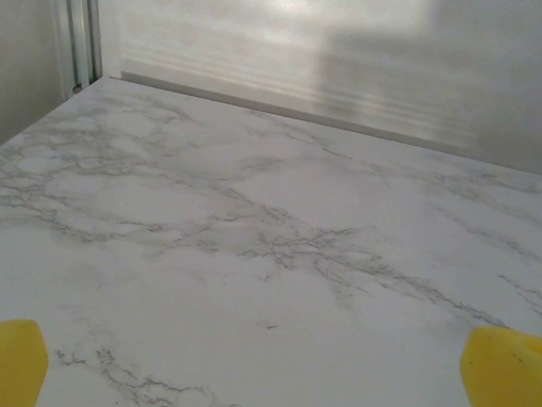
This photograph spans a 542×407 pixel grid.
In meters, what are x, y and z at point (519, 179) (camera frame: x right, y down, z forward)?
(0.251, -0.024, 0.433)

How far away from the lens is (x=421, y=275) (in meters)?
0.29

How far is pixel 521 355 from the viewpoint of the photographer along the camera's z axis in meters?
0.08

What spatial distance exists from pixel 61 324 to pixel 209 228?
114 millimetres

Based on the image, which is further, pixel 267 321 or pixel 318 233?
pixel 318 233

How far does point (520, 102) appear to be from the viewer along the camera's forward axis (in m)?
0.45

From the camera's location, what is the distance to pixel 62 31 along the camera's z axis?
1.453 ft

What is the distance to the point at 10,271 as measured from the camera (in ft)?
0.75

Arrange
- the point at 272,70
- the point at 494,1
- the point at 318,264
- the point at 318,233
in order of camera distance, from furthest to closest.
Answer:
the point at 272,70 → the point at 494,1 → the point at 318,233 → the point at 318,264

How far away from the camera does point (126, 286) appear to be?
0.772ft

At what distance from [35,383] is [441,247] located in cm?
29.2

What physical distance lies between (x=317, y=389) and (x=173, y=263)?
0.11m

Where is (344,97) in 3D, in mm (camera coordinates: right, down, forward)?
(82, -118, 474)

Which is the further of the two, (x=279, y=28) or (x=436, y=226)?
(x=279, y=28)

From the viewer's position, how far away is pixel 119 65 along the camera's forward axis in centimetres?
49.5

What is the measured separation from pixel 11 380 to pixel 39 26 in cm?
44.1

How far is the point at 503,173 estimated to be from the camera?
438mm

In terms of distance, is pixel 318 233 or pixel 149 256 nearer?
pixel 149 256

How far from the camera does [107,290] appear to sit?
231 mm

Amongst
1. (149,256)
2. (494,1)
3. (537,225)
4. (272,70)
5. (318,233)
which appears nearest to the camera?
(149,256)

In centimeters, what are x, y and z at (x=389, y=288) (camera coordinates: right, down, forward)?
(7.7, 5.5, 27.4)

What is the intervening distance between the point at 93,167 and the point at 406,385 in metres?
0.27

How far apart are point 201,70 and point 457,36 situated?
27.0 centimetres
